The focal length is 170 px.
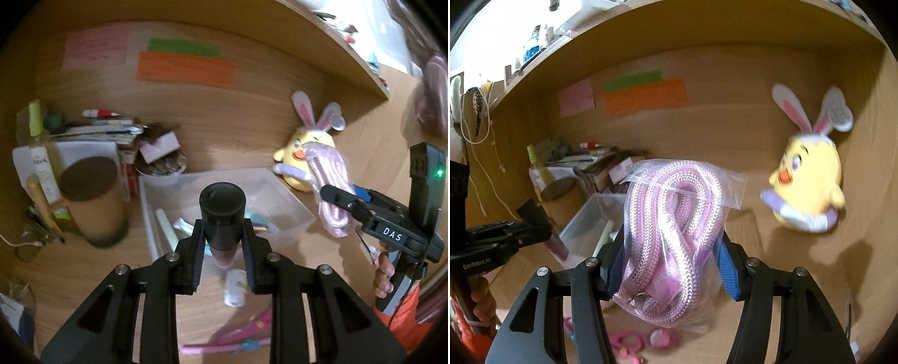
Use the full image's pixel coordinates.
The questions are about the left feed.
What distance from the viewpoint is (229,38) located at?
10.69 inches

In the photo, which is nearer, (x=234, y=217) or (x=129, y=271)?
(x=129, y=271)

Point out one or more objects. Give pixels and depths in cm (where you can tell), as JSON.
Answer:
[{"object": "black cap", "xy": [222, 215], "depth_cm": 8.5}, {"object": "white bottle", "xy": [236, 288], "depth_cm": 19.1}, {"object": "brown cylinder", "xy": [92, 202], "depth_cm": 15.7}, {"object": "clear plastic bin", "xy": [296, 207]}]

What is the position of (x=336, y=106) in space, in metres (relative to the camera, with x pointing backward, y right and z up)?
(-0.391, 0.332, 0.221)

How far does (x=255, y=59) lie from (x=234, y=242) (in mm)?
391

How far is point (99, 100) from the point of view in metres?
0.253

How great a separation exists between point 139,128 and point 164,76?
0.132 m

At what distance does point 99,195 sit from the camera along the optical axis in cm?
16.0

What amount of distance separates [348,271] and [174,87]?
0.532m

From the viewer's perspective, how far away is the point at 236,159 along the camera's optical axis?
0.480 meters

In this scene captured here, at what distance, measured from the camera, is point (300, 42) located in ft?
0.757

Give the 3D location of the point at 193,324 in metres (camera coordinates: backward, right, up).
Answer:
(-0.159, -0.038, -0.179)

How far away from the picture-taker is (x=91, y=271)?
6.62 inches

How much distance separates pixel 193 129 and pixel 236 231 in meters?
0.328

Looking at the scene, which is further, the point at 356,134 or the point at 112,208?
the point at 356,134

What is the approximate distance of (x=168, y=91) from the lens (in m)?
0.307

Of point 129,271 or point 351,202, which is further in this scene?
point 351,202

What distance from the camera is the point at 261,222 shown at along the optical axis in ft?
1.034
